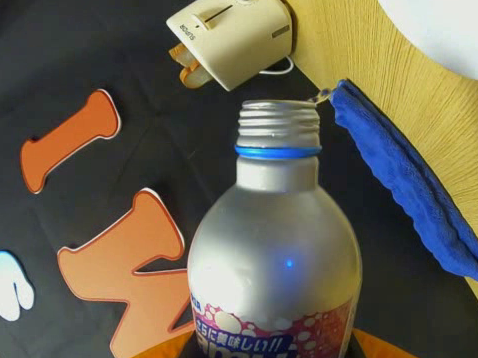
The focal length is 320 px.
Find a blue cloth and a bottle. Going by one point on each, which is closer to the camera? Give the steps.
Blue cloth: at (389, 152), depth: about 37.0 cm
Bottle: at (273, 257), depth: about 8.9 cm
Compare the depths: 8.9 < 37.0
Answer: bottle
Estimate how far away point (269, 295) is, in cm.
8.8
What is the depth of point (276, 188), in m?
0.096
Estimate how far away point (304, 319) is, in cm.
9.0
